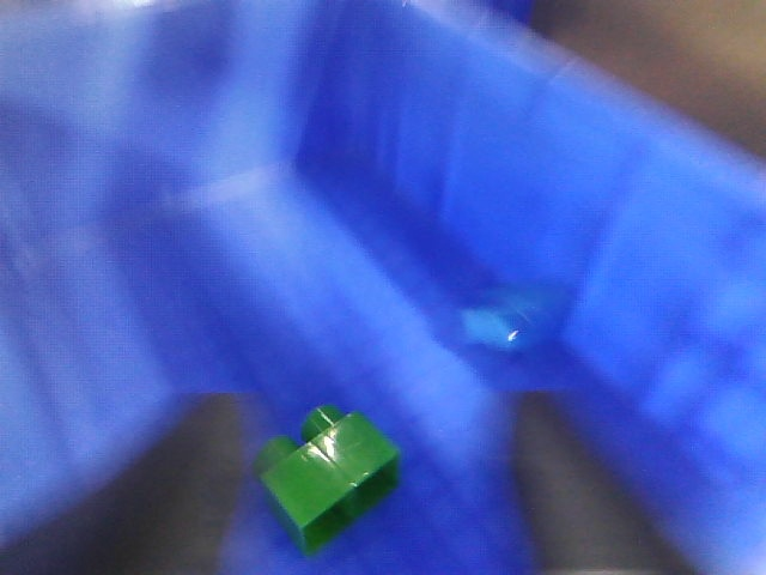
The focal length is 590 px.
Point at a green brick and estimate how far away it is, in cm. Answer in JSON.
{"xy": [329, 473], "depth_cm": 27.6}
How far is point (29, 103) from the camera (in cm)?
37.1
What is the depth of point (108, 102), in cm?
40.1
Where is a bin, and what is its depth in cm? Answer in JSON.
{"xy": [622, 229], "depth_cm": 30.8}
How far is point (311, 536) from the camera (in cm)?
27.1
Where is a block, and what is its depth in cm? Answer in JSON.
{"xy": [509, 325], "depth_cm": 36.5}
